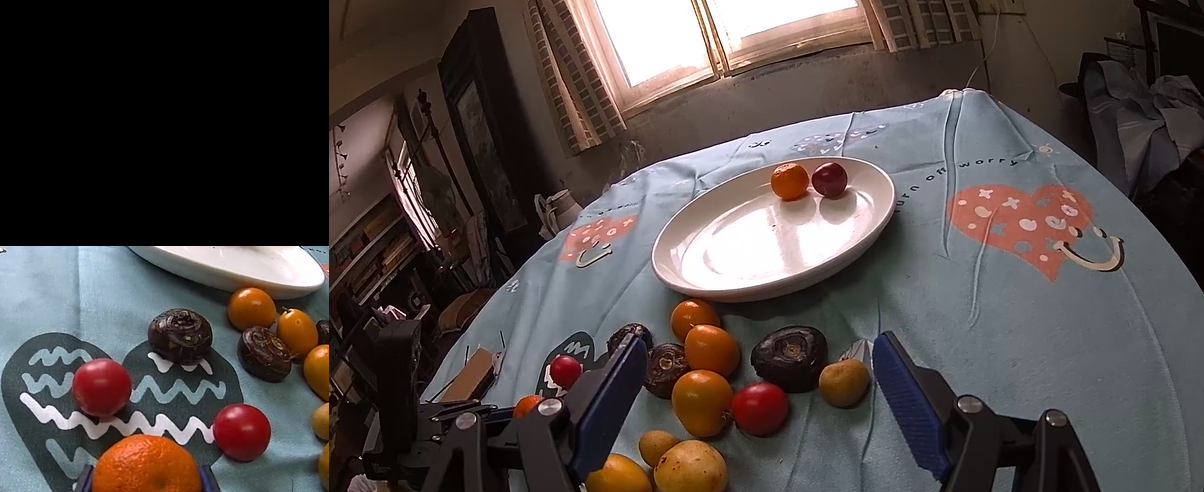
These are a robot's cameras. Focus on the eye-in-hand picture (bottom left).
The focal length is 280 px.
> need width of the dark round fruit at (180, 336)
I need it in centimetres.
Approximately 4.2 cm.
> Judging from the image, how far is the dark round fruit at (180, 336) from the white plate at (219, 257) in centimetres?
Approximately 17.8 cm.
> What's the camera's distance to the dark round fruit at (180, 336) in centimetres?
Approximately 17.1 cm.
